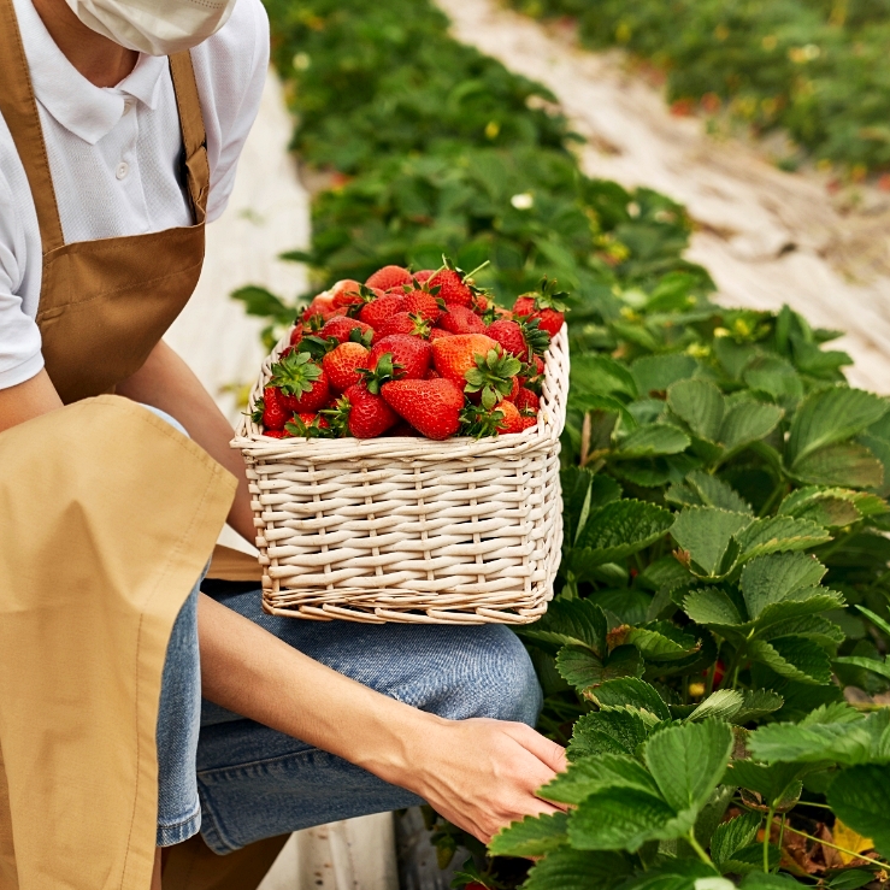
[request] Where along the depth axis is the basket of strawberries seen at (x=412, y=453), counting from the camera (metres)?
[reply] 1.397 m
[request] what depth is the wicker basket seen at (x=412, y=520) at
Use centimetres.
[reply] 141.9 cm
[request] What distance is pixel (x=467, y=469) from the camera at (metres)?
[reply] 1.415 m
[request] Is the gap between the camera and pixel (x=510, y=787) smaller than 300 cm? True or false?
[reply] True
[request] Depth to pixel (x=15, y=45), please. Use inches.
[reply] 54.6 in
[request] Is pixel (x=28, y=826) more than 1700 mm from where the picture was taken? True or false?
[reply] False
